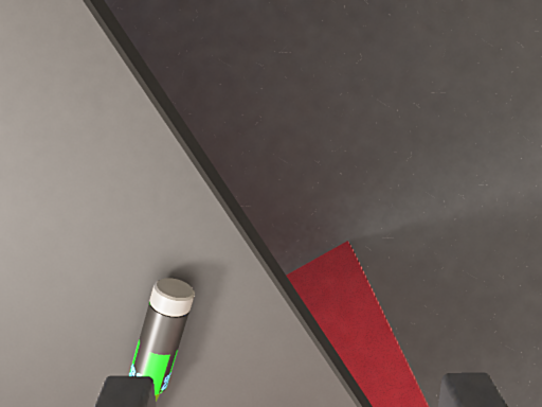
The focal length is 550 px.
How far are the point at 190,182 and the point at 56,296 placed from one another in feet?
0.279

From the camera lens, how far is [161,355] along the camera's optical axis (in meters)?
0.250

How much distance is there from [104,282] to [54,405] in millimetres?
76

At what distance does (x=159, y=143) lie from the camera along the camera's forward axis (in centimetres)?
23.6

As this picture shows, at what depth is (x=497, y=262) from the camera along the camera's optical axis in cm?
108.1

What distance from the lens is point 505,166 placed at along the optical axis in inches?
39.93

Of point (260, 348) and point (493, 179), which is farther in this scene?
point (493, 179)

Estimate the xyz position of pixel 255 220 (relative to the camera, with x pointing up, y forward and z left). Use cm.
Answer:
(-3.3, 102.0, 2.9)

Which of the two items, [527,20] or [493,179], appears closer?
[527,20]

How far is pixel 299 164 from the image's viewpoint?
988 mm

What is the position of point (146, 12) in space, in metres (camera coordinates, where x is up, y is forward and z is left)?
(0.310, 0.886, 0.202)

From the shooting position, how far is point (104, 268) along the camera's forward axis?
10.01 inches

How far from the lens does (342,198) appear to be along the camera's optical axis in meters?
1.016

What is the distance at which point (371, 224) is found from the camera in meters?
1.037

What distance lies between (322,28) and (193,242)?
73.8cm

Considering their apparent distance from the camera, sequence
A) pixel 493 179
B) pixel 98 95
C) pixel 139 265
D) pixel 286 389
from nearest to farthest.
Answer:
1. pixel 98 95
2. pixel 139 265
3. pixel 286 389
4. pixel 493 179

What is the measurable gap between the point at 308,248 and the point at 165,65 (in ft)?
1.390
